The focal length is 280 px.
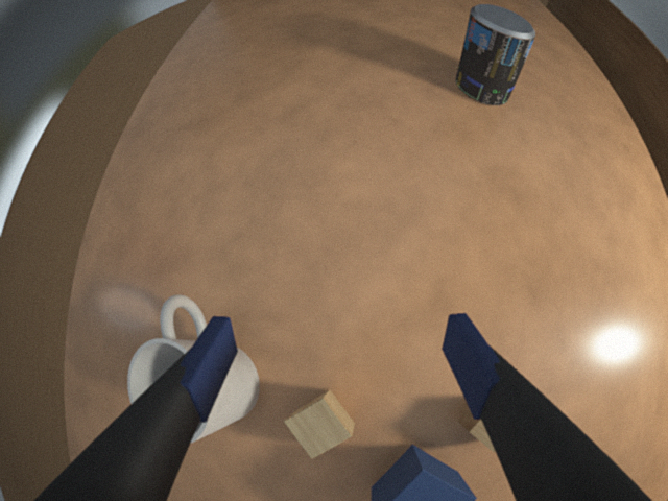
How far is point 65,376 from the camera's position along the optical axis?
0.779 feet

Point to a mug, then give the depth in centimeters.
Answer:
(163,356), 18.1 centimeters

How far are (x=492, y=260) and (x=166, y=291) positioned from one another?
1.032 ft

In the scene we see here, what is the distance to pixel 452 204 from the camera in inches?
9.70

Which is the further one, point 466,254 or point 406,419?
point 466,254

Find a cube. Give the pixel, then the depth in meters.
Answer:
[320, 425], 0.171 meters

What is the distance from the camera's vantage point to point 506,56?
0.204 m

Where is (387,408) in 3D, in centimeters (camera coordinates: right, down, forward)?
(4.3, 12.6, 20.0)

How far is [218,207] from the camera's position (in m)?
0.277

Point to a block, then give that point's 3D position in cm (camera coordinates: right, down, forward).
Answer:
(421, 480), at (5.6, 14.8, 13.5)

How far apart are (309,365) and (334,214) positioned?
134 mm

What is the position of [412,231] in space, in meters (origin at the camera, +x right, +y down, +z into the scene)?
(0.069, -0.017, 0.243)

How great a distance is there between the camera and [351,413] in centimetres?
20.2

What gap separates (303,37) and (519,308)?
1.546ft

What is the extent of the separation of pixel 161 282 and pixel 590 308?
43.8 cm

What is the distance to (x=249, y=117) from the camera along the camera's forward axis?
31.3cm

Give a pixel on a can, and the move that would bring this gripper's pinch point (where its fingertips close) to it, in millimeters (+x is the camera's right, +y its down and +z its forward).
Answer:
(493, 53), offset (160, -226, 126)

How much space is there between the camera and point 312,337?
22.5 cm

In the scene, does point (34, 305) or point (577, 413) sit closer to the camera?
point (577, 413)

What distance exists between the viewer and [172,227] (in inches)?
10.93

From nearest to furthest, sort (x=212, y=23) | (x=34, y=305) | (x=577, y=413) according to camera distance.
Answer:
(x=577, y=413) < (x=212, y=23) < (x=34, y=305)
